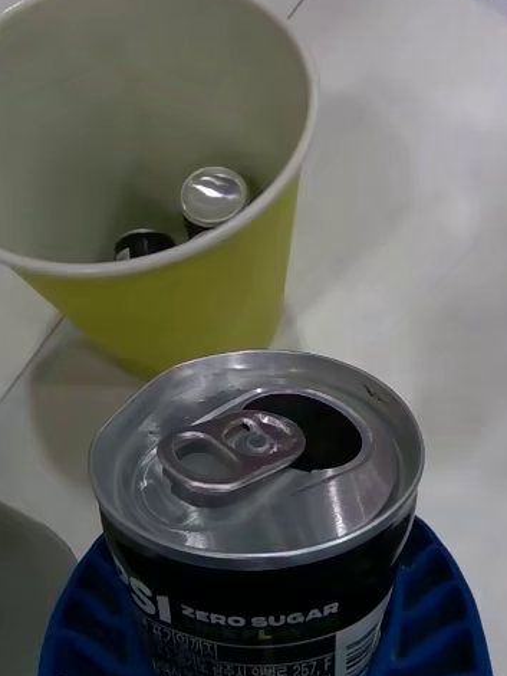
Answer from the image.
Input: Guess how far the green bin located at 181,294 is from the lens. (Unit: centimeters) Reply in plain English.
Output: The green bin located at 181,294 sits 28.4 centimeters from the camera.
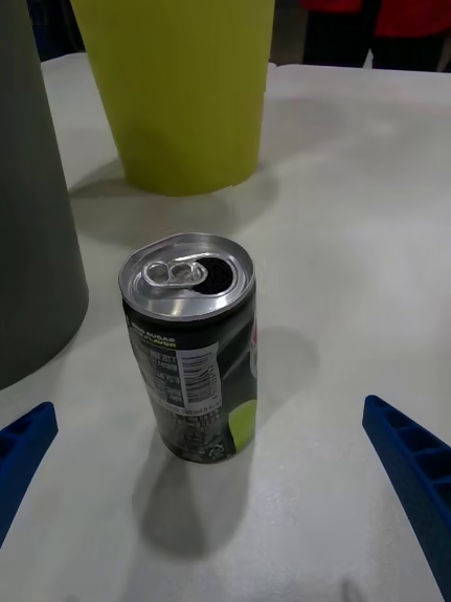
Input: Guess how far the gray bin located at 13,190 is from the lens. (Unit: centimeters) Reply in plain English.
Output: The gray bin located at 13,190 sits 20.4 centimeters from the camera.
